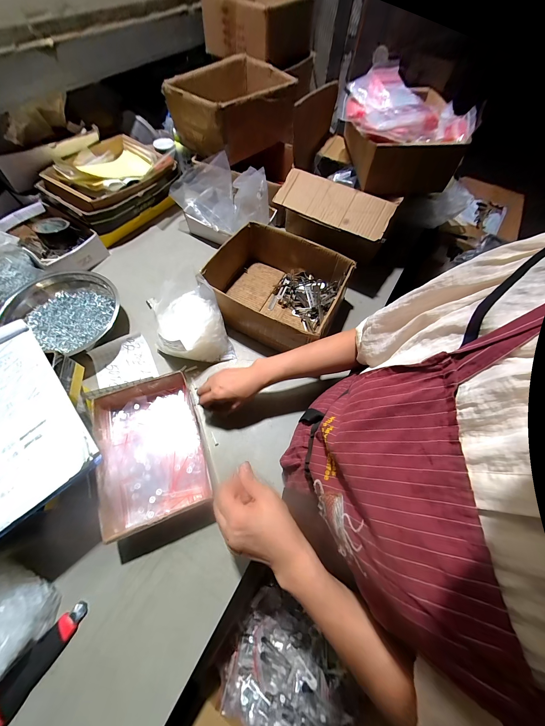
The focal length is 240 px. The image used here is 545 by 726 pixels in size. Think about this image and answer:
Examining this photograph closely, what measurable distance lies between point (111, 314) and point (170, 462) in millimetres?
404

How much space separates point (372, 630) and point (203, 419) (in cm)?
40.4

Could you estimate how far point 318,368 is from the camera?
46.3cm

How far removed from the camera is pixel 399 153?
0.567m

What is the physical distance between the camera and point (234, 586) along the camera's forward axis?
15.88 inches

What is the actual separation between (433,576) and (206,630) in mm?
398

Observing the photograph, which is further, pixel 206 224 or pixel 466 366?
pixel 206 224

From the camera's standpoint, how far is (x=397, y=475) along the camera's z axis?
0.217 metres

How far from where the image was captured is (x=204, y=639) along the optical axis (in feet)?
1.240

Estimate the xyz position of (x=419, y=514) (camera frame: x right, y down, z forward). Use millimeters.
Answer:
(117, 121, 195)

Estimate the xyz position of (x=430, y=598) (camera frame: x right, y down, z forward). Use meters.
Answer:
(0.115, 0.170, 0.177)

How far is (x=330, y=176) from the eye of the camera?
666 millimetres

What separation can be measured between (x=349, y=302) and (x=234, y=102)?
25.52 inches

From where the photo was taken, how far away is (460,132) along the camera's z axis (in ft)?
1.863

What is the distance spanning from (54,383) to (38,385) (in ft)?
0.072

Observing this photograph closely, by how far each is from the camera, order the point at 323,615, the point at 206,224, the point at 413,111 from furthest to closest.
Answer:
the point at 206,224 → the point at 413,111 → the point at 323,615

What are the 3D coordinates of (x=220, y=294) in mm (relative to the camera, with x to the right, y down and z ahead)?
(-116, -151, 539)

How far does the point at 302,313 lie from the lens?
658 mm

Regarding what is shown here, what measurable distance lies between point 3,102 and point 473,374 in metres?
1.085

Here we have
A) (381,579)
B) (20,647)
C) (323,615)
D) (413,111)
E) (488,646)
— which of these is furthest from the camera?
(413,111)

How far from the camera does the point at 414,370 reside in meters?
0.229

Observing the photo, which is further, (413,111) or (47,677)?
(413,111)

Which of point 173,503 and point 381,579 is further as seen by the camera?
point 173,503
